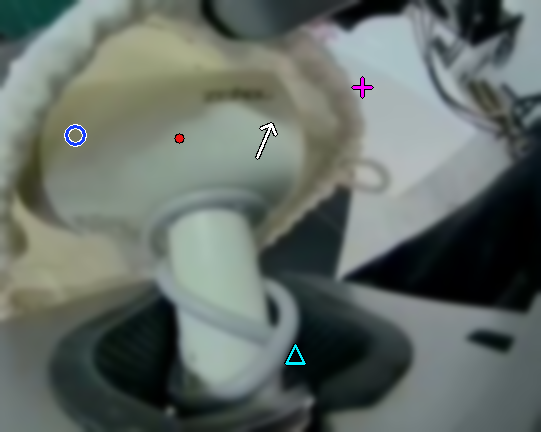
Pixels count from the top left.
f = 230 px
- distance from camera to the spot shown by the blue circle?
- About 2.0 inches
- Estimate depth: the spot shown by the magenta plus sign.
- About 33.1 inches
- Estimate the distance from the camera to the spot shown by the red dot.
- About 2.3 inches
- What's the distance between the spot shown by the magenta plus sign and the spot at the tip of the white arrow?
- About 39.1 inches
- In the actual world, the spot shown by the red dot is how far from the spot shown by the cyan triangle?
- About 2.9 inches
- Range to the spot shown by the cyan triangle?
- About 2.7 inches
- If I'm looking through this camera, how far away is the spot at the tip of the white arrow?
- About 2.5 inches
